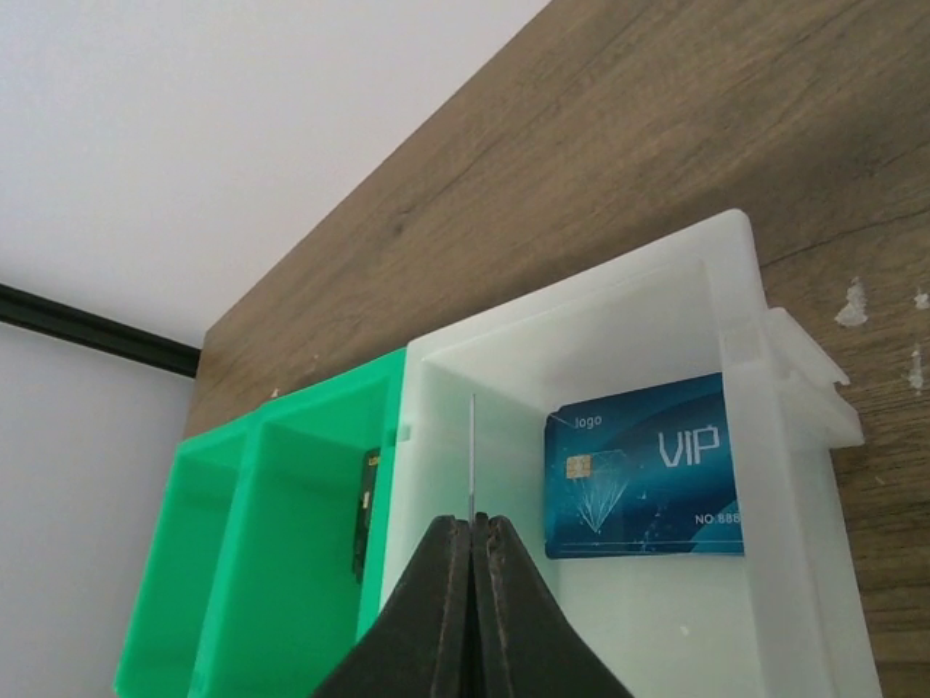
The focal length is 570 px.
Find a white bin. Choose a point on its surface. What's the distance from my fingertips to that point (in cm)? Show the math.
Where the fingertips would meet: at (471, 553), depth ≈ 9.5 cm
White bin: at (766, 624), depth ≈ 10.0 cm
Ahead = object depth - fingertip depth = 10.0 - 9.5 = 0.5 cm
Right of the fingertips ≈ 5.3 cm
Down from the fingertips ≈ 1.5 cm
Straight-line distance = √(ahead² + right² + down²) = √(0.5² + 5.3² + 1.5²) = 5.5 cm
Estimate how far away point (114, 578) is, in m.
0.579
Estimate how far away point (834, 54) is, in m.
0.211
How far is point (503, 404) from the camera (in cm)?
22.1
